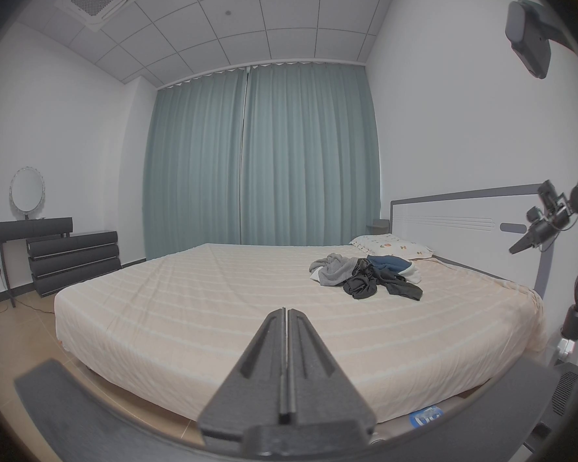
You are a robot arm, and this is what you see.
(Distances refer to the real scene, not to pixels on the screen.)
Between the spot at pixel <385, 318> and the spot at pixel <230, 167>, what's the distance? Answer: roughly 6.8 ft
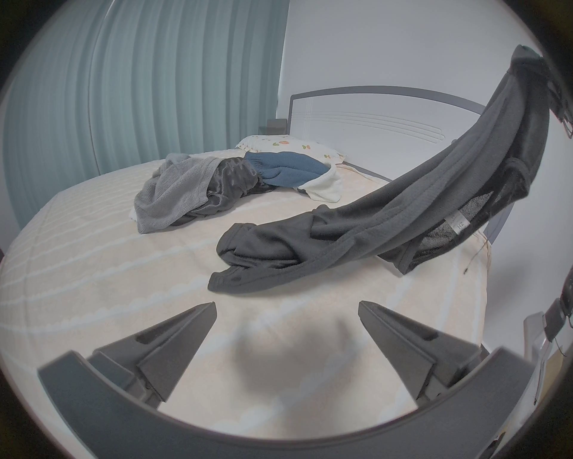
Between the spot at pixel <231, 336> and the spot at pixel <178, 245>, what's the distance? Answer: roughly 0.6 ft
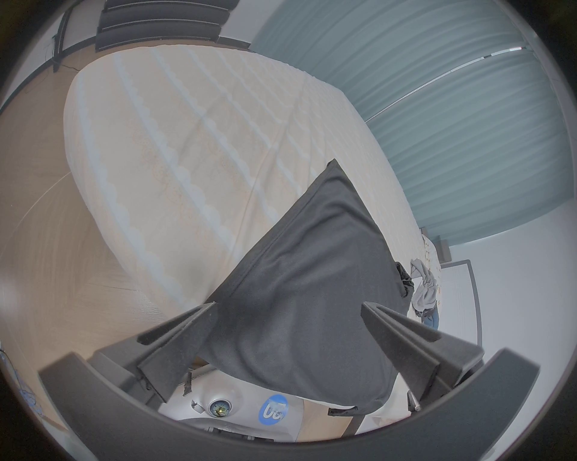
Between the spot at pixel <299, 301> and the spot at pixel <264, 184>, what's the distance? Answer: roughly 0.5 ft
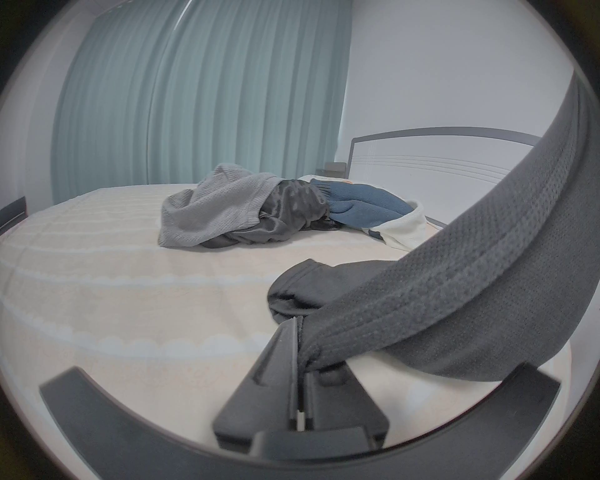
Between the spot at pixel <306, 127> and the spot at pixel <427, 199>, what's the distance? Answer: roughly 3.9 ft
